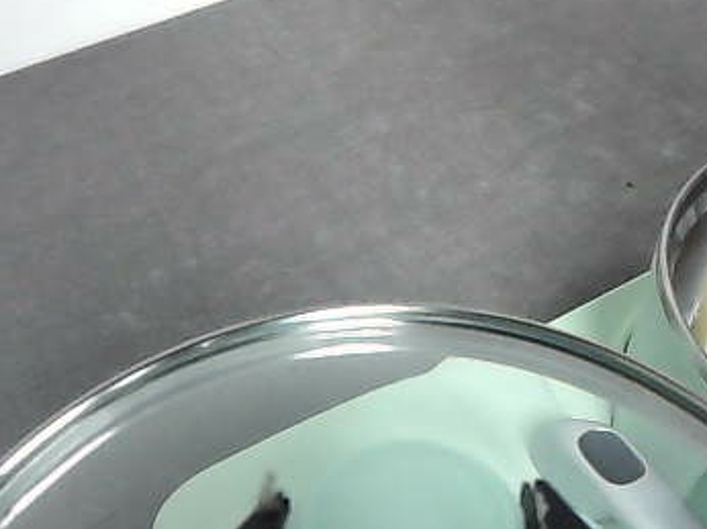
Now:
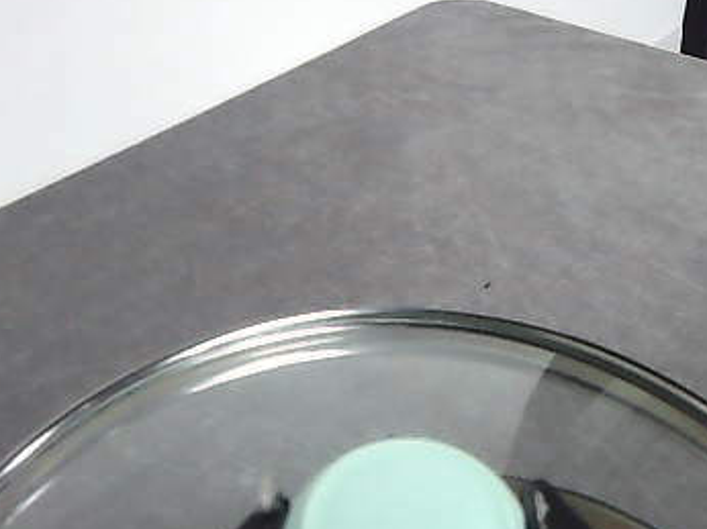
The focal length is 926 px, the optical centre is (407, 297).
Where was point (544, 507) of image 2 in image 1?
on the gripper
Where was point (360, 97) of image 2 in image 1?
out of view
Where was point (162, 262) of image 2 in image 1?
out of view
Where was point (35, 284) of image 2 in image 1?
out of view
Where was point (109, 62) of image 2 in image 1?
out of view
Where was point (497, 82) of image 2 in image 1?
out of view
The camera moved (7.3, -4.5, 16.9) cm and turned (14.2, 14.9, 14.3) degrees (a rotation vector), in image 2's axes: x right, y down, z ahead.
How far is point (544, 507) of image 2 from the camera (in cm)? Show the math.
Match in image 1: it moves with the camera, so can't triangulate
Estimated depth ≈ 11.1 cm
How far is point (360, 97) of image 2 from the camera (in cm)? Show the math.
Match in image 1: out of view, so can't triangulate
Estimated depth ≈ 72.3 cm
